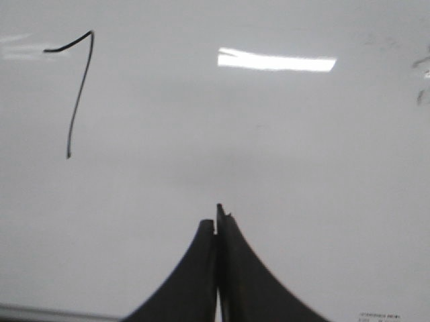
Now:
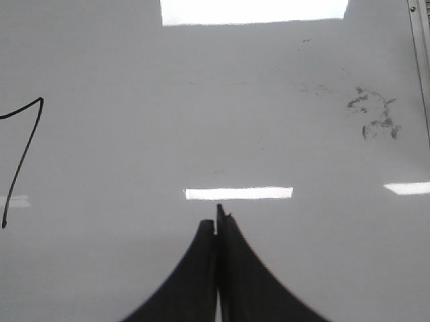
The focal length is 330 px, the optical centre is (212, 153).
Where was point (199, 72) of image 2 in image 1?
[255, 12]
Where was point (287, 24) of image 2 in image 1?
out of view
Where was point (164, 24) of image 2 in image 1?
out of view
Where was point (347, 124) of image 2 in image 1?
[407, 86]
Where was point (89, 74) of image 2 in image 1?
[137, 8]
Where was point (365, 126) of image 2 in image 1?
[423, 91]
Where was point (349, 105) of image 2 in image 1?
[413, 65]
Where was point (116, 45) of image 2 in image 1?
out of view
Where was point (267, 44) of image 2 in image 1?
out of view
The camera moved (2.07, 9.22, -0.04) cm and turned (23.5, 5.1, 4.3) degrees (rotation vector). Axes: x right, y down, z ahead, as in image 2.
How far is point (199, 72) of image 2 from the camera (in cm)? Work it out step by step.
In image 1: (255, 12)
Lens distortion: small
Without the rotation = (255, 12) rotated by (-23.5, -5.1, -4.3) degrees = (218, 154)
Disparity in y = 154 - 72 = 82 px
Pixels from centre = 154 - 153 = 1 px
Depth = (focal length × move down - pixels from centre × move ahead) / disparity = (330 × 9.22 - 1 × (-0.04)) / 82 = (3042.6 - (-0.04)) / 82 = 3042.64 / 82 = 37.1 cm
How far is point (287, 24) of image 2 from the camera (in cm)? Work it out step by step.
In image 1: out of view, so can't triangulate
Depth by eye ≈ 37.6 cm
